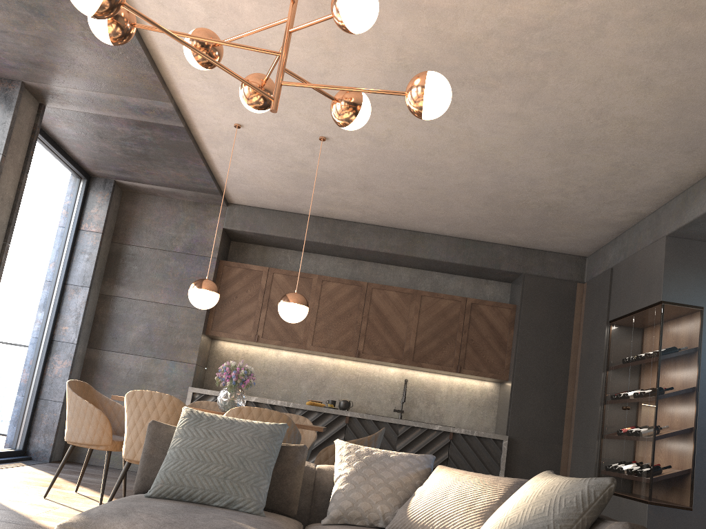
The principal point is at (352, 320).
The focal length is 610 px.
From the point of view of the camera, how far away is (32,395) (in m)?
6.09

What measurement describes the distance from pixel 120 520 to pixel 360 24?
208cm

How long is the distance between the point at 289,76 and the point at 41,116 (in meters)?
2.29

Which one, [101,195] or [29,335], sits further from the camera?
[101,195]

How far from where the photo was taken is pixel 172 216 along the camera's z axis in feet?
22.4

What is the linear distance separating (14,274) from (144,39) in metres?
2.67

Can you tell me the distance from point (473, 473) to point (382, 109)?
2743 millimetres

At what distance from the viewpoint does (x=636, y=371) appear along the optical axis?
5260 millimetres

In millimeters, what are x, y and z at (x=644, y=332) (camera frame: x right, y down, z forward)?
(2503, 104, 5232)

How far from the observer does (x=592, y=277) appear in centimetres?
659

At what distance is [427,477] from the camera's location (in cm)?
294

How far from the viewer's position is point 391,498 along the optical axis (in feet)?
9.07

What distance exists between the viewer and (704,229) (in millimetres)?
4846

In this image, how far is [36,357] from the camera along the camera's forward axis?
609 centimetres

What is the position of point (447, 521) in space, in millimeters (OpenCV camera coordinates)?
(389, 831, 2518)

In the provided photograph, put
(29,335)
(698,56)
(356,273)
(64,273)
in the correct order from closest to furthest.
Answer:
(698,56) < (29,335) < (64,273) < (356,273)

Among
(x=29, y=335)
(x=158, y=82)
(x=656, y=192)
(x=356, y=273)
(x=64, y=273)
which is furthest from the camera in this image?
(x=356, y=273)

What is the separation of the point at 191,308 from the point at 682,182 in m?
4.83

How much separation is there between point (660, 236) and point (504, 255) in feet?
6.14

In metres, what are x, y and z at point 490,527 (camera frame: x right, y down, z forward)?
(0.40, 0.61, 1.78)

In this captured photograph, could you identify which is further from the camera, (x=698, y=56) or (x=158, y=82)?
(x=158, y=82)

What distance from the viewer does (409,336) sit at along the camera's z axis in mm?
6781

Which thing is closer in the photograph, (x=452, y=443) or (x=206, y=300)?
(x=206, y=300)
